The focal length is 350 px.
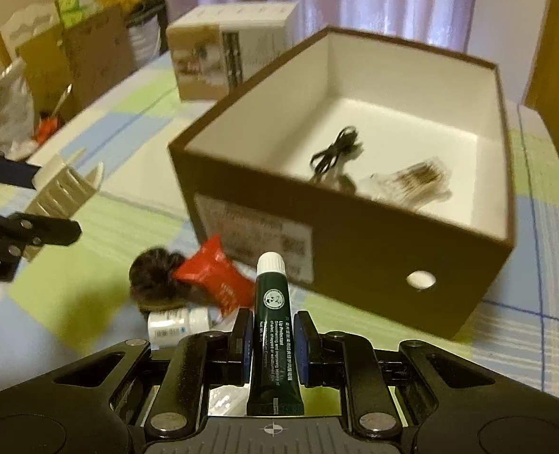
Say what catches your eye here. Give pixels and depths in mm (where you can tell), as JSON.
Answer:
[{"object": "clear packet", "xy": [409, 183]}, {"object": "dark scrunchie", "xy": [154, 276], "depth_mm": 273}, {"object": "dark green tube", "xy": [274, 332], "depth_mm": 127}, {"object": "black cable", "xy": [332, 152]}, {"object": "open brown cardboard box", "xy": [345, 237], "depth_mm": 232}, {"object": "red packet", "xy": [216, 279], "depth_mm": 273}]

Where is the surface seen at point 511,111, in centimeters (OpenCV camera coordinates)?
(40.9, -20.6, 51.3)

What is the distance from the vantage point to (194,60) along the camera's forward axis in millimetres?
488

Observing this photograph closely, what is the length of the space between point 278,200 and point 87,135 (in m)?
0.427

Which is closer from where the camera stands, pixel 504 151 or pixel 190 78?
pixel 504 151

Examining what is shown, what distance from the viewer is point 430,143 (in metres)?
0.439

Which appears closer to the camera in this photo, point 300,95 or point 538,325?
point 538,325

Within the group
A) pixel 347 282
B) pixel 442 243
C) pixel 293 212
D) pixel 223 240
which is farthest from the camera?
pixel 223 240

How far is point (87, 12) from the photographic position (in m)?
1.109

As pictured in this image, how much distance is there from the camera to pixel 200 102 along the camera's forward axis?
0.541m

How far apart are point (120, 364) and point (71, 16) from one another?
1612 millimetres

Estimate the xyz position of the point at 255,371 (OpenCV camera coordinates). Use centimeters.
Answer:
(-0.8, 4.9, 11.4)

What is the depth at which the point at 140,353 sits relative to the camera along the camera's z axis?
0.265ft

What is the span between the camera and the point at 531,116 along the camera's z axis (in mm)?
505

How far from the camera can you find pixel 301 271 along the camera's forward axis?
0.282m

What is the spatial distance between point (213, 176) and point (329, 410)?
7.09 inches

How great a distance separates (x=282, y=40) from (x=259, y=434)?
0.488m

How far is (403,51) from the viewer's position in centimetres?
42.5
